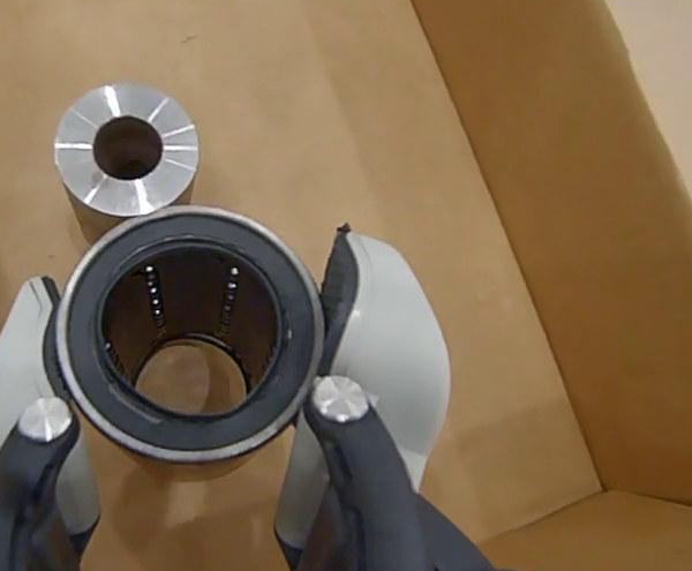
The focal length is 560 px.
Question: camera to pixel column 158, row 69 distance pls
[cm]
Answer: 19.0cm

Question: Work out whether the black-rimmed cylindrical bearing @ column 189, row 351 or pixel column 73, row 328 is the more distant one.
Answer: the black-rimmed cylindrical bearing @ column 189, row 351

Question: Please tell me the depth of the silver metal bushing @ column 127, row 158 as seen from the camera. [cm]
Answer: 14.3cm

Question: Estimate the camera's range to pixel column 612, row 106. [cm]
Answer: 17.0cm

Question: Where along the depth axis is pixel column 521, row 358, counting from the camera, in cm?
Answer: 21.0cm

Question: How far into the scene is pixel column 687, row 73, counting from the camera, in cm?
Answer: 18.7cm

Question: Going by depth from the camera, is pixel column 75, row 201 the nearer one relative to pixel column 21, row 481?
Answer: no

